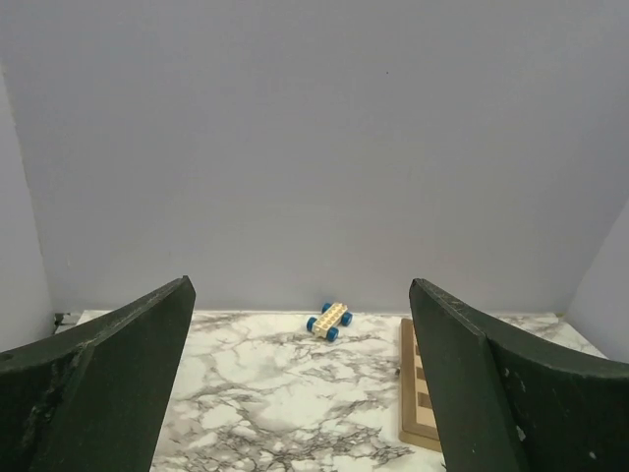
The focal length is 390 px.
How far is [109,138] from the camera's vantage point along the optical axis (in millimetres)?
613

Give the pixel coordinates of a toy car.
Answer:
[329,320]

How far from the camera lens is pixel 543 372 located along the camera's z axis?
0.063 metres

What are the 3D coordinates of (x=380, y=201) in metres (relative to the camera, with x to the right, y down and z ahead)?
(0.124, -0.077, 0.753)

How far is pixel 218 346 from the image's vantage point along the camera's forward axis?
2.298 feet

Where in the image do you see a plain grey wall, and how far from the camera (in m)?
(314,138), 0.673 m

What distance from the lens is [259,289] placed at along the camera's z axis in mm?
797

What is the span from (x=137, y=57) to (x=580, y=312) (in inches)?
43.79

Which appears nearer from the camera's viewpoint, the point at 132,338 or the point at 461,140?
the point at 132,338

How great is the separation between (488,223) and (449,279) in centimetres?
15.2

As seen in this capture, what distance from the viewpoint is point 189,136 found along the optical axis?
2.079 feet

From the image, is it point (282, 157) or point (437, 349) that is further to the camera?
point (282, 157)

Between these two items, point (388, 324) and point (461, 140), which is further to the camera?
point (388, 324)

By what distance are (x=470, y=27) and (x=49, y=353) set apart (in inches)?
29.10

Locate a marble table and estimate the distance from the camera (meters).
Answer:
(256, 393), 0.618 meters

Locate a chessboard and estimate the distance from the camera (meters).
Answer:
[418,398], 0.630 meters

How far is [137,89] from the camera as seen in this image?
0.589m

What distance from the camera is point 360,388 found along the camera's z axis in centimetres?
66.3

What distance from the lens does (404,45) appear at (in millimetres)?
628

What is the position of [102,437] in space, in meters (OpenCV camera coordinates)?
(-0.050, 0.046, 0.089)

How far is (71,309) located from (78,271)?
88 millimetres
